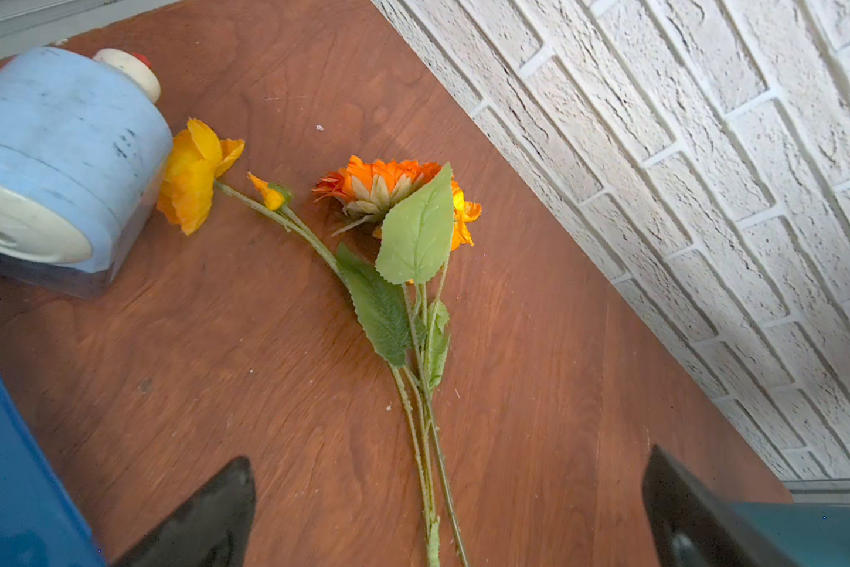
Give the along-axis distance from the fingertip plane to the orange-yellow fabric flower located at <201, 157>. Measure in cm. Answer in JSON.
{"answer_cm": 15.7}

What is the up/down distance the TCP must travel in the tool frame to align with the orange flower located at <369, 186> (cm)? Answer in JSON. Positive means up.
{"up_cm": 0.2}

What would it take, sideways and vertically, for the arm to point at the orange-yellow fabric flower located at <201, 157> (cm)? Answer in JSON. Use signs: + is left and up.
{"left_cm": 13.6, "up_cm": 3.2}

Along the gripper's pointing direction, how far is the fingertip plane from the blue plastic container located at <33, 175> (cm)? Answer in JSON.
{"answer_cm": 6.4}

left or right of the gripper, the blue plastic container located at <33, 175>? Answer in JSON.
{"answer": "left"}

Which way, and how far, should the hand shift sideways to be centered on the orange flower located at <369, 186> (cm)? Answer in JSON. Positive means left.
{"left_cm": 5.2}

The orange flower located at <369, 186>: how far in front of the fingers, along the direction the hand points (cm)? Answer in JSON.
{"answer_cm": 19.6}

